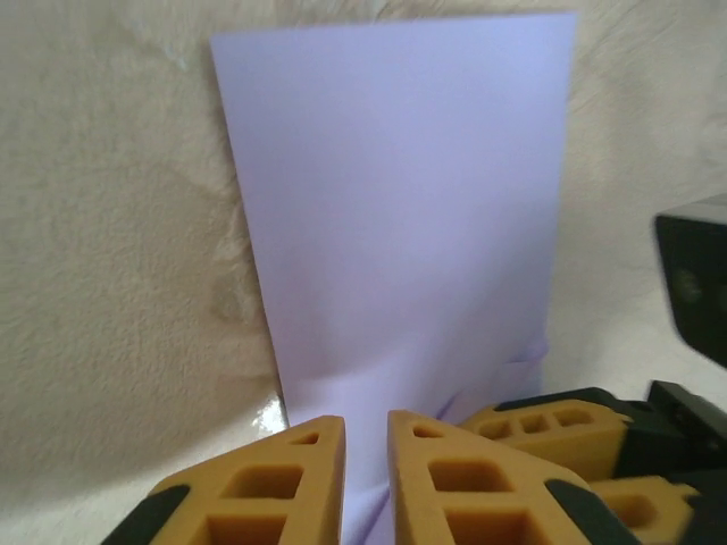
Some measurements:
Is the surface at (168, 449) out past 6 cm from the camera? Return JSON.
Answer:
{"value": true}
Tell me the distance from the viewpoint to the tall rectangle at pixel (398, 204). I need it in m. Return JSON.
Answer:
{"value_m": 0.103}
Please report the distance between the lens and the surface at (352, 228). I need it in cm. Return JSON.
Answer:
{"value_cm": 9.8}
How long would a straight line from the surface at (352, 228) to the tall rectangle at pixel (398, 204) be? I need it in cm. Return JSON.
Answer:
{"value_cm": 1.3}
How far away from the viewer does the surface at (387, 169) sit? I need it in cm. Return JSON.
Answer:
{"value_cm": 9.8}
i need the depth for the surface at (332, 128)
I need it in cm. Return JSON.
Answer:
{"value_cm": 8.7}
